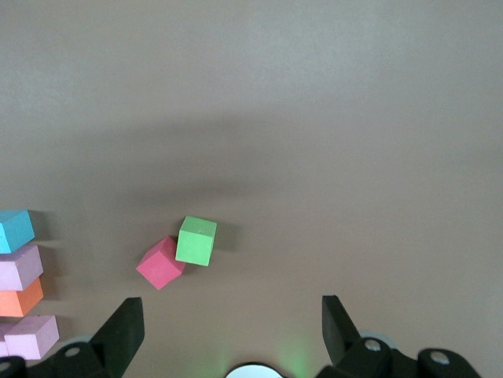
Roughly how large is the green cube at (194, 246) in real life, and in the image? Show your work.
True size: about 7.9 cm
Edges: (191, 262), (200, 219)
Apparent size = sqrt((200 - 191)^2 + (262 - 219)^2) = 44 px
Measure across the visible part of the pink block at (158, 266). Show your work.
True size: about 6.6 cm
Edges: (145, 277), (175, 254)
Apparent size = sqrt((175 - 145)^2 + (277 - 254)^2) = 38 px
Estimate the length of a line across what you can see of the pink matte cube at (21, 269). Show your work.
True size: about 8.0 cm
Edges: (21, 246), (21, 290)
Apparent size = 290 - 246 = 44 px
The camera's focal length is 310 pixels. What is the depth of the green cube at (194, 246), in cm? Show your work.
Distance = focal length * true size / apparent size = 310 * 7.9 / 44 = 55.7 cm
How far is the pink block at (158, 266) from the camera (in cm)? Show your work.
Distance = focal length * true size / apparent size = 310 * 6.6 / 38 = 53.8 cm
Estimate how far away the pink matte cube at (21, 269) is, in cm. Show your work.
Distance = focal length * true size / apparent size = 310 * 8.0 / 44 = 56.4 cm
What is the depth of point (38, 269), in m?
0.598
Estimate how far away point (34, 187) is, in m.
0.561
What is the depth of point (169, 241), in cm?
57.7
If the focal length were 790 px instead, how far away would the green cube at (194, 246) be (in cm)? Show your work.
Distance = focal length * true size / apparent size = 790 * 7.9 / 44 = 141.8 cm
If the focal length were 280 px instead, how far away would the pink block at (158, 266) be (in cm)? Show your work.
Distance = focal length * true size / apparent size = 280 * 6.6 / 38 = 48.6 cm
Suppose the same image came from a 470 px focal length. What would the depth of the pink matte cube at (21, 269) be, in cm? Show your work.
Distance = focal length * true size / apparent size = 470 * 8.0 / 44 = 85.5 cm
